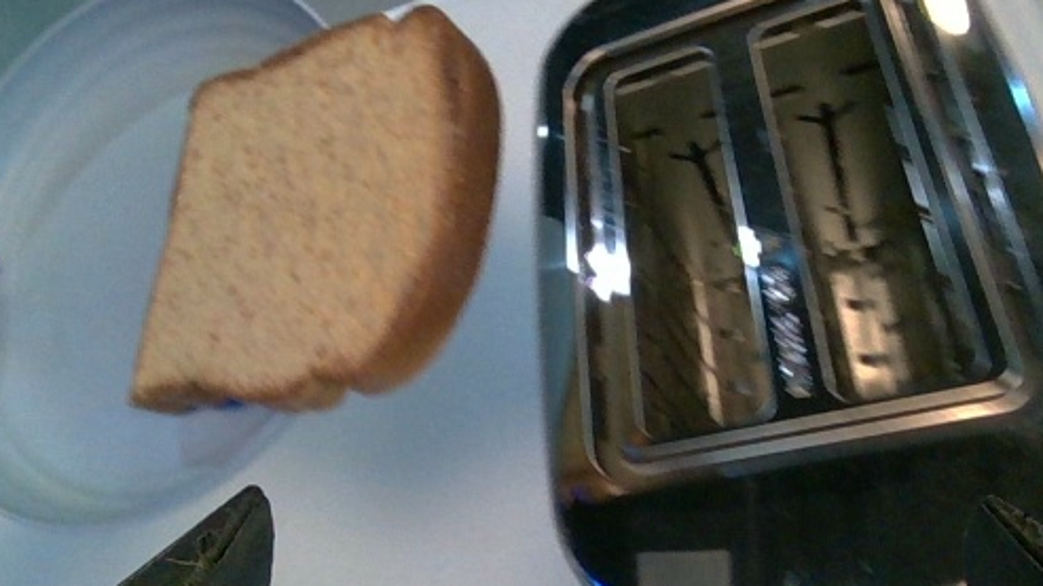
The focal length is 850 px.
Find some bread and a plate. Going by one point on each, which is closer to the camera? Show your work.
Bread: at (326, 208), depth ~ 23.5 cm
Plate: at (28, 231), depth ~ 34.1 cm
Compare the depths: 23.5 < 34.1
Closer to the camera: bread
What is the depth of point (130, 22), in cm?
32.5
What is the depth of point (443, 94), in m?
0.22
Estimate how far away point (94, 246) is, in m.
0.33
